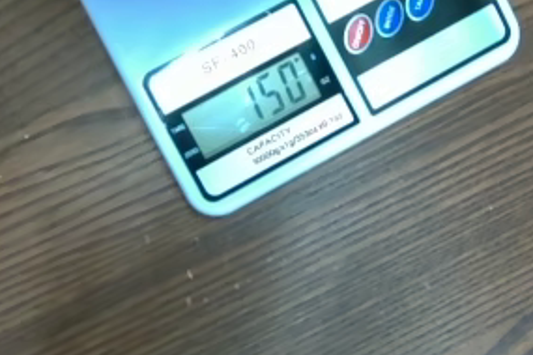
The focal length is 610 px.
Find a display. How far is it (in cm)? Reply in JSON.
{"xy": [273, 92], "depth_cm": 23.7}
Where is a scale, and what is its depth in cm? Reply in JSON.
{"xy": [290, 38], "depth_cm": 23.7}
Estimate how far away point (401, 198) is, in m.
0.254
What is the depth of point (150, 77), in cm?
23.2
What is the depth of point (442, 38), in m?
0.243
